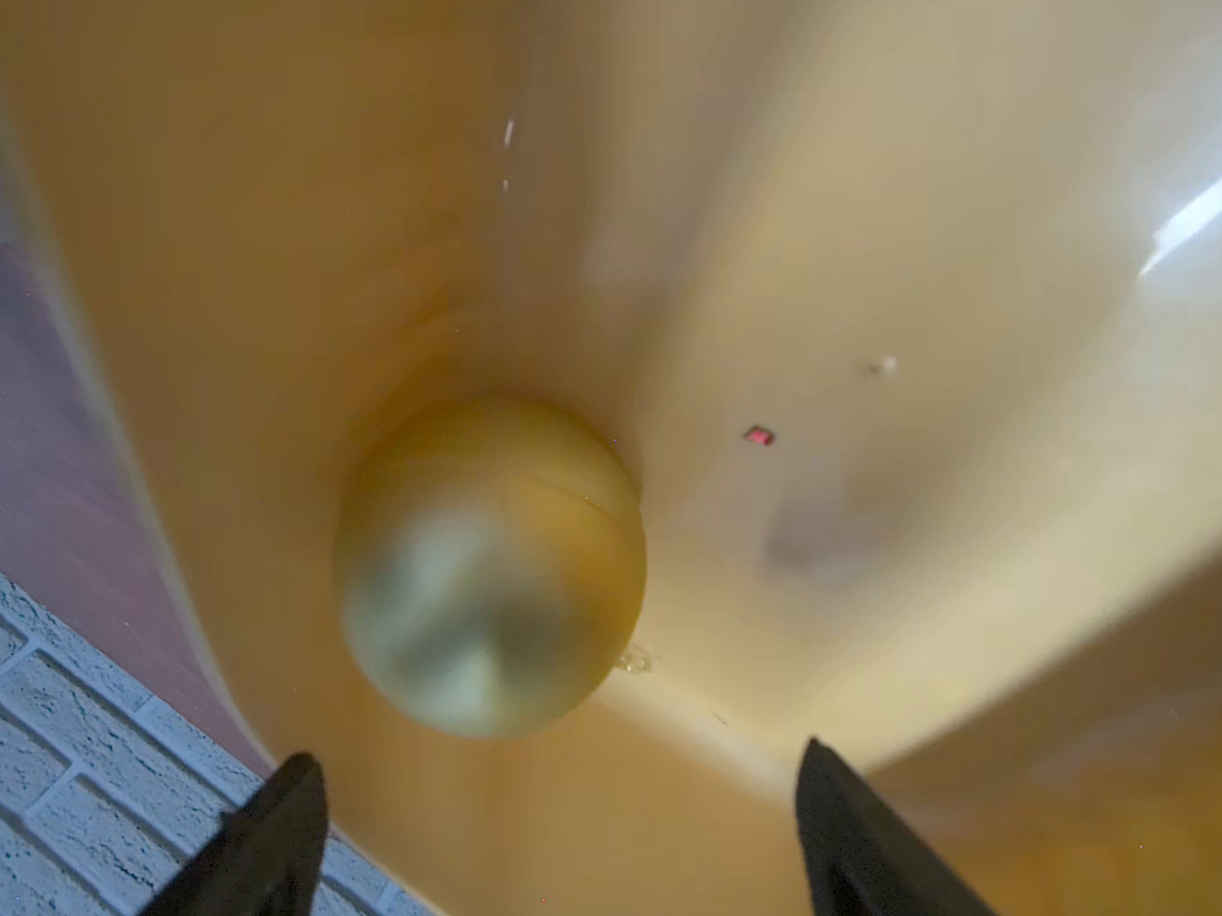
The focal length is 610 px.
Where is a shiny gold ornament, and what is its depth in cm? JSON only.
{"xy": [490, 535], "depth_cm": 10.3}
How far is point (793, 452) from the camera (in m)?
0.11
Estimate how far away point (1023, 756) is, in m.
0.12
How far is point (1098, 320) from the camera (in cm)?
7.6
